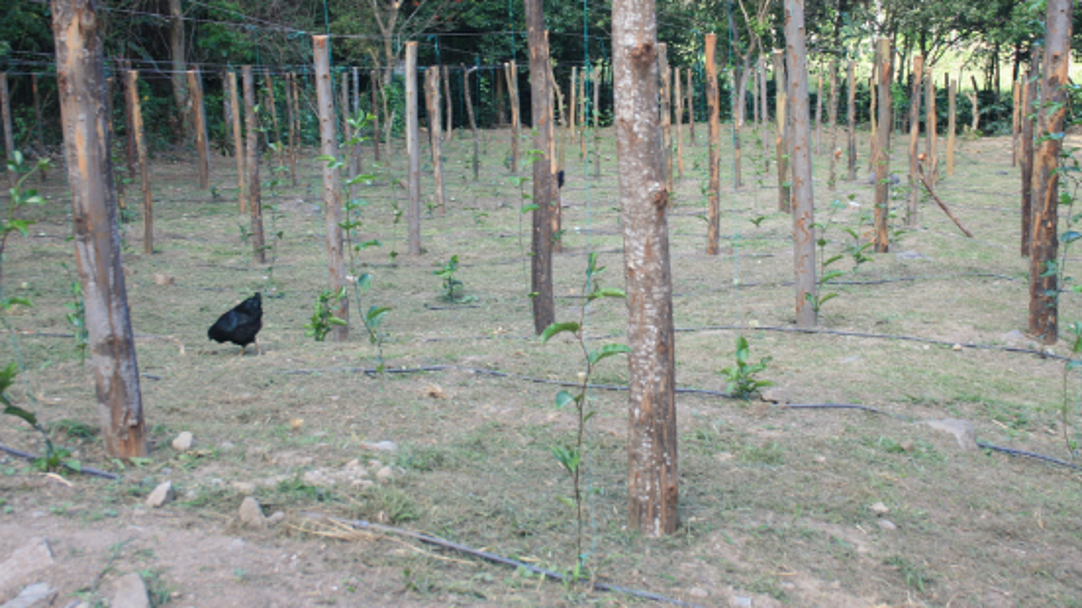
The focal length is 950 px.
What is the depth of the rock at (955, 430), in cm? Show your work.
Edges: (932, 419), (976, 447)
Actual size ≈ 25.2 cm
Size in the image = √((976 - 932)² + (447 - 419)²) = 52 px
Depth = focal length · actual size / size in the image = 950 · 25.2 / 52 = 460.4 cm
